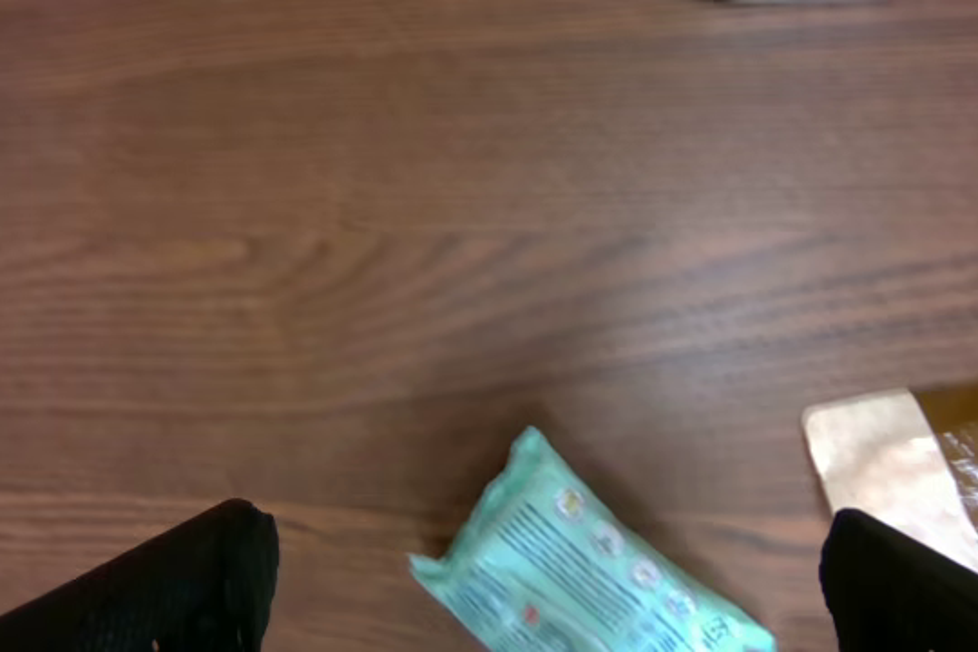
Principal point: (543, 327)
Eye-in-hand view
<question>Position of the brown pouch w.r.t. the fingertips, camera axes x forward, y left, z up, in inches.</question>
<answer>4.8, -6.4, -0.7</answer>
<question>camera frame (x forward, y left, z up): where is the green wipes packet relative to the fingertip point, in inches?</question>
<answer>5.1, -0.2, -2.5</answer>
